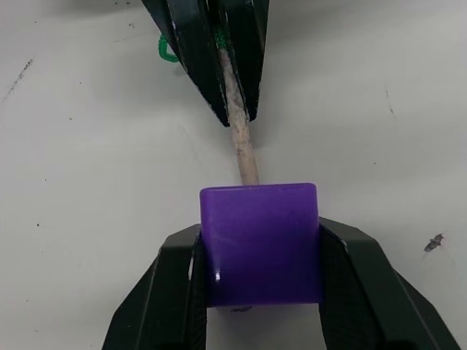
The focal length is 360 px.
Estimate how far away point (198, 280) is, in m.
0.077
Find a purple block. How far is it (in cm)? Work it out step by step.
Location: (258, 229)
Edge pixels: (258, 186), (263, 304)
Apparent span = sqrt((263 - 258)^2 + (304 - 186)^2) = 118 px
True span ≈ 2.7 cm
Depth = focal length * true span / apparent span = 360 * 2.7 / 118 = 8.2 cm
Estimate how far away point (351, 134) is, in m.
0.117
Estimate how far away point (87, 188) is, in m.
0.116
